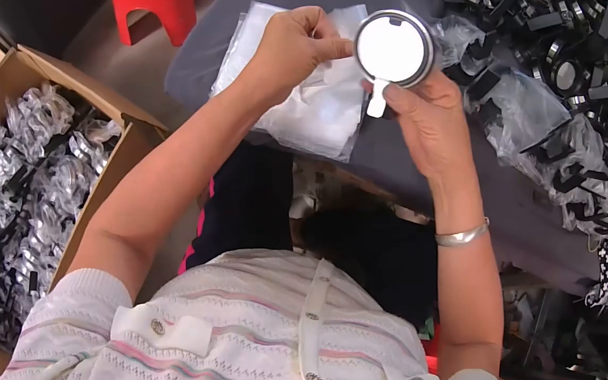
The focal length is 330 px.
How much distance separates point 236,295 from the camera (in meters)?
0.258

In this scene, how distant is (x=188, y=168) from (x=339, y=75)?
0.698 feet

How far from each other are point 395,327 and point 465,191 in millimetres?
143

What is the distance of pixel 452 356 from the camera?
297 millimetres

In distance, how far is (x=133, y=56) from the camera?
90.0 centimetres

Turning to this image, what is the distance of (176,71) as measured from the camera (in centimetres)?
38.5

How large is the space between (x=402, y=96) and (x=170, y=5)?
2.698ft

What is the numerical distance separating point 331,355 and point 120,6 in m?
1.051

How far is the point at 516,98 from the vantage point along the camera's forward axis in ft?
1.120

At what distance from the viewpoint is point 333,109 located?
383 millimetres

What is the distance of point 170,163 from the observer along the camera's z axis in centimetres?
28.2

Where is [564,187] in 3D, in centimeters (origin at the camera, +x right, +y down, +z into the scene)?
(40.3, -1.0, 38.5)

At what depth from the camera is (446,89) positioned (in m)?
0.265

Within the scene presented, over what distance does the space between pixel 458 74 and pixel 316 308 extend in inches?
14.99

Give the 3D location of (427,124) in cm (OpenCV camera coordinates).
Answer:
(10.5, -5.6, 26.0)

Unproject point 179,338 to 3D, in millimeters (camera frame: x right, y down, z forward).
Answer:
(-82, 98, 189)

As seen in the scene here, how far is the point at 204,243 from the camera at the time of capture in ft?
1.546
